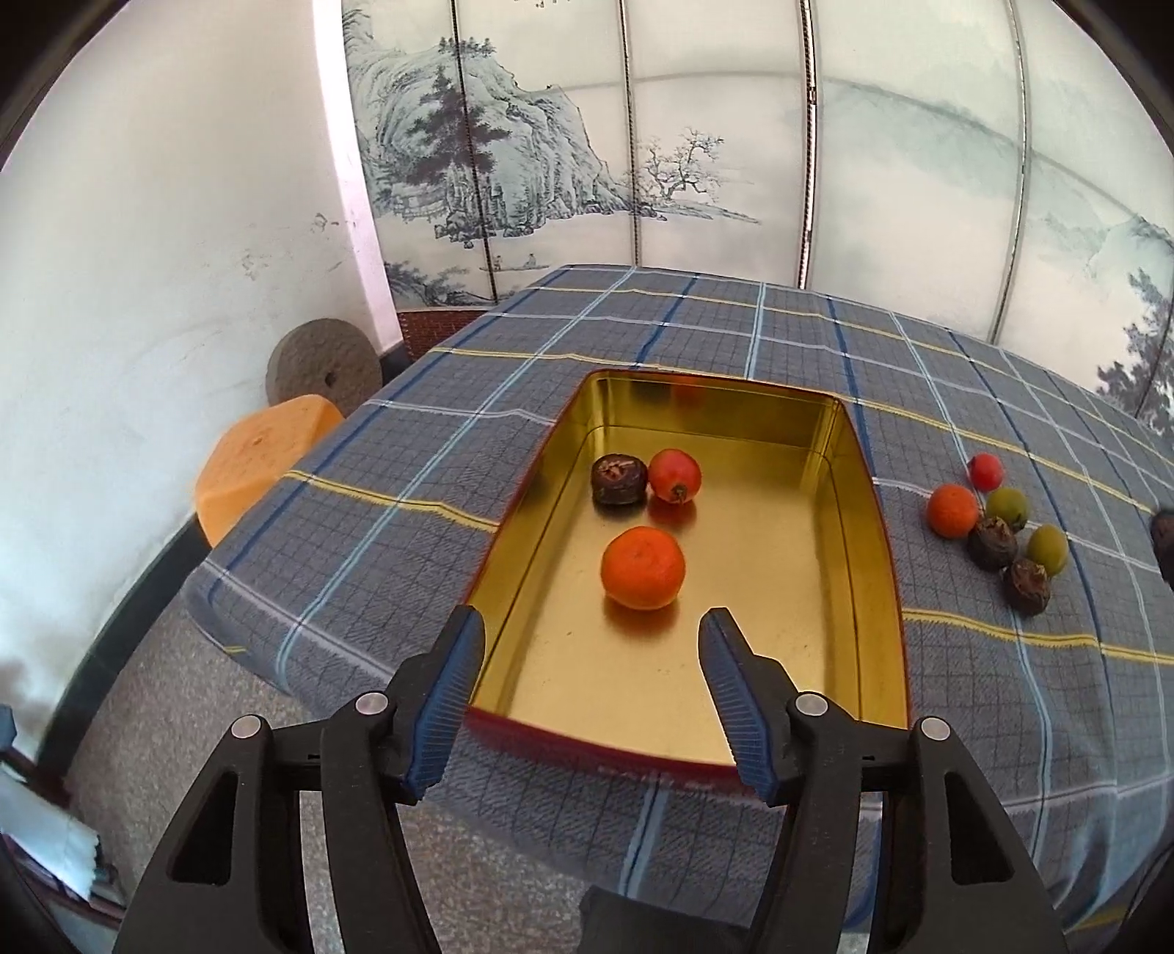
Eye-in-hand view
Compared with the spot now at the image centre, does the orange stool located at (263, 445) slip out of the picture later or earlier when the camera turns right?
Answer:
earlier
If I tell a helper to swap the dark brown fruit located at (617, 475) with the orange stool located at (263, 445), in which direction would they carry the dark brown fruit located at (617, 475) across the image, left or right?
Answer:
left
If the gold tray located at (784, 541) had to be moved to sit on the centre marker, should it go left or right?
Answer:
left
